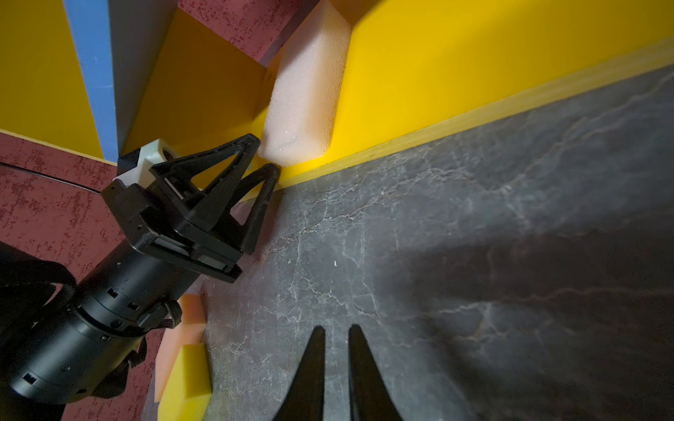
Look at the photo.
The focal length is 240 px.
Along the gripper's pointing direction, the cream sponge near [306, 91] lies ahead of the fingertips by 0.125 m.
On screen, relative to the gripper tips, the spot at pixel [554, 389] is lower.
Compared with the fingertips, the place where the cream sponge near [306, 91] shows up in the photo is higher.
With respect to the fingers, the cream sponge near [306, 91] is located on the left.
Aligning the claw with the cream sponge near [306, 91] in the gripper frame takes 0.016 m to the left and 0.079 m up.
